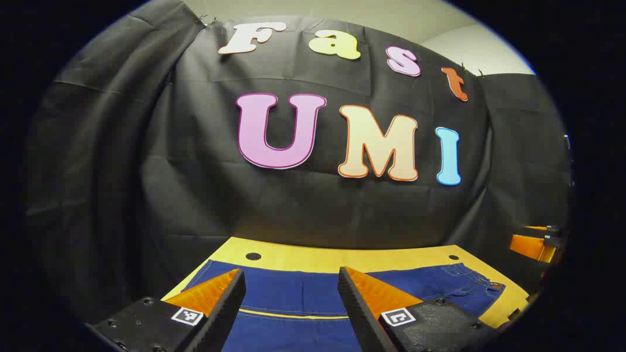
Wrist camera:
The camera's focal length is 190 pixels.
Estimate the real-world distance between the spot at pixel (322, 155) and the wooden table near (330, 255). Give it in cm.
36.3 cm
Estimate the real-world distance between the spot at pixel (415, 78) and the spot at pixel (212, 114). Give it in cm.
77.5 cm
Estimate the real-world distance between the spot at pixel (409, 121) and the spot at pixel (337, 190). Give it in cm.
37.8 cm
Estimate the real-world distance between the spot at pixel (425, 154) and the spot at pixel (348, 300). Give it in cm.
64.6 cm
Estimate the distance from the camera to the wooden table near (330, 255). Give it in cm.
55.7 cm
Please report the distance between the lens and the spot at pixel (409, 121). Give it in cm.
57.3 cm
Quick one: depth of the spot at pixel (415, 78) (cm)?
57.1 cm
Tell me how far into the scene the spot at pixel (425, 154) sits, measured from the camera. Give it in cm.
58.5 cm
